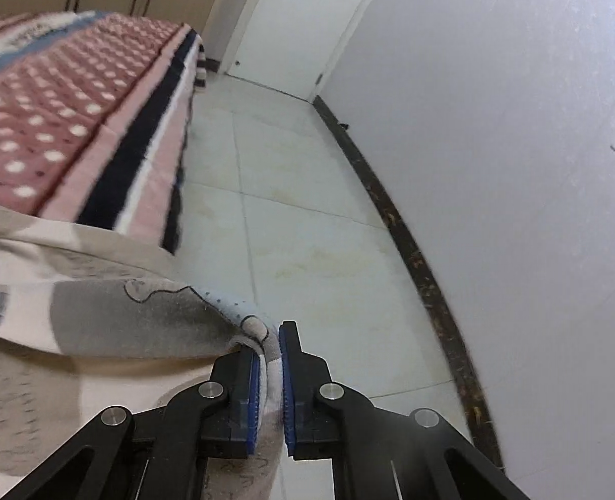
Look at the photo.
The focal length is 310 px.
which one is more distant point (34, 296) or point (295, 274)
Point (295, 274)
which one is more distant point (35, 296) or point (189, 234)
Point (189, 234)
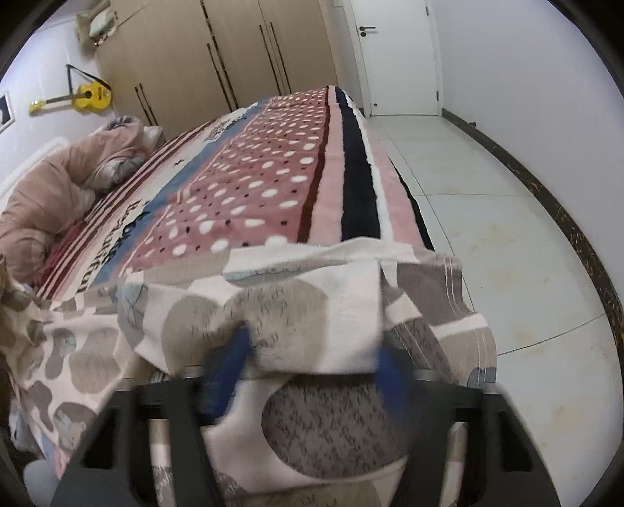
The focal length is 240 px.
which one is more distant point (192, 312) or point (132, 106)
Point (132, 106)
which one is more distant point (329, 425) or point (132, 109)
Point (132, 109)
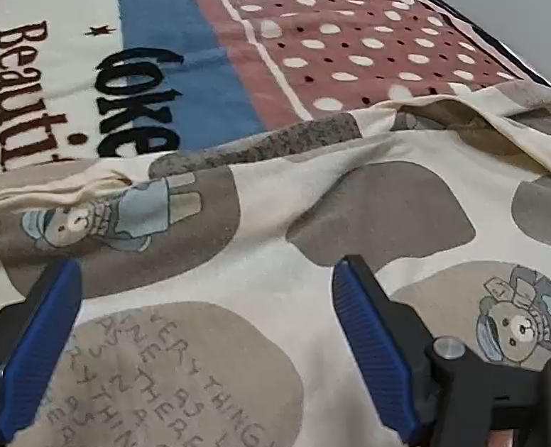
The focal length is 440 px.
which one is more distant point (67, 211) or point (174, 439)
Point (67, 211)
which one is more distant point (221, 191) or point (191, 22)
Point (191, 22)
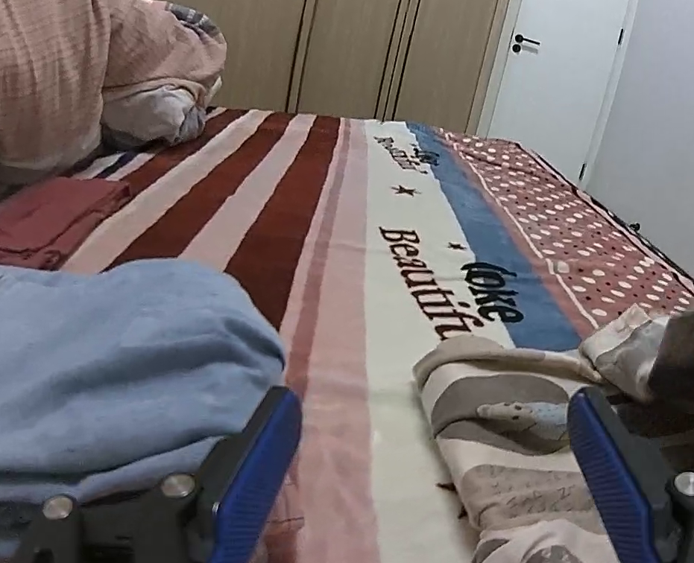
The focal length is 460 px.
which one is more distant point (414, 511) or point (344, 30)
Point (344, 30)
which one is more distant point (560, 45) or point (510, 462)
Point (560, 45)
